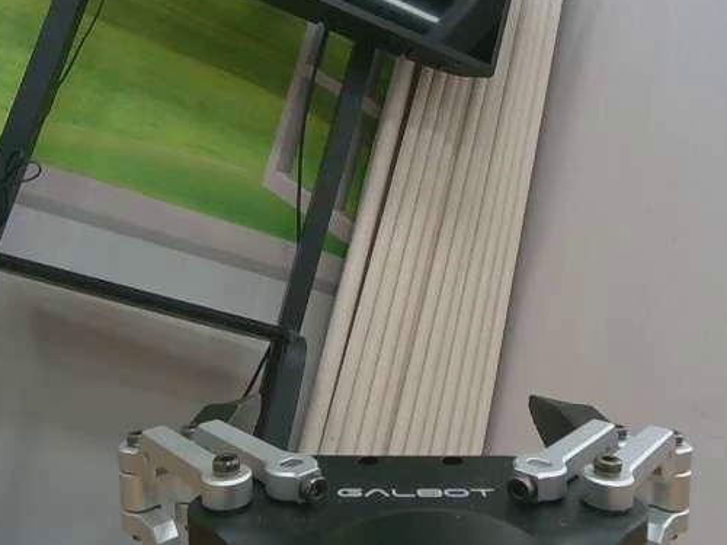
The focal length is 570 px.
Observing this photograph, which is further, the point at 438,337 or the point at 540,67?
the point at 540,67

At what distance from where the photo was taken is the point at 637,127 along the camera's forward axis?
3.424 feet

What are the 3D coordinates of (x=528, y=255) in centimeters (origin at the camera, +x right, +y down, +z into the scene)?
(35.7, -3.7, 123.0)

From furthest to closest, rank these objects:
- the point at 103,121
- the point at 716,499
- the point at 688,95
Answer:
1. the point at 103,121
2. the point at 688,95
3. the point at 716,499

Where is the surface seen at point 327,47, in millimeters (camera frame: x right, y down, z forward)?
(-78, -495, 1253)

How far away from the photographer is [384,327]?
43.26 inches

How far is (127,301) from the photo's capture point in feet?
2.67

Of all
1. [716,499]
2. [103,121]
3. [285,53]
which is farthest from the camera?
[285,53]

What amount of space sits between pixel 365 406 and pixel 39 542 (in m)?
0.62

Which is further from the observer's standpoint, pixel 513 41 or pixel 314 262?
pixel 513 41

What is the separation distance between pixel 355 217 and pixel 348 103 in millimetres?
246

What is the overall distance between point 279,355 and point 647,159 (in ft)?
2.38

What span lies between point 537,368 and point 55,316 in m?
0.91

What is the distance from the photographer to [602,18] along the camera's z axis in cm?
123.9

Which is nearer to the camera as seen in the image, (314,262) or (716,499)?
(716,499)

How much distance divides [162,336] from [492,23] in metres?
0.87

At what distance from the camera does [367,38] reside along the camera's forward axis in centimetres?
106.2

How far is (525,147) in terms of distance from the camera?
1.25m

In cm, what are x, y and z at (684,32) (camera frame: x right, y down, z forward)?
(57.2, -42.8, 100.5)

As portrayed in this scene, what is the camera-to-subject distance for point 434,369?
112.3cm

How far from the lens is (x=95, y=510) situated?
3.405 feet

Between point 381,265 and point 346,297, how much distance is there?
3.64 inches

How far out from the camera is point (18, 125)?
92.3 centimetres
